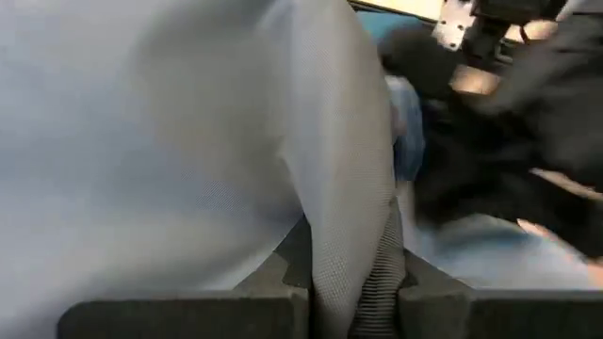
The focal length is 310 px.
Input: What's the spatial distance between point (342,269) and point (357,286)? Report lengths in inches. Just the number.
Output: 0.2
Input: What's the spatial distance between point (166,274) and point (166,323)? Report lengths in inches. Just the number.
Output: 3.9
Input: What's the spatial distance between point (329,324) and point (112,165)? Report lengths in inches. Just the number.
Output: 4.9
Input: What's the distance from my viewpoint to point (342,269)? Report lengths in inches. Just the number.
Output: 2.6
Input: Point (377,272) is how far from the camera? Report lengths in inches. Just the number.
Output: 2.6
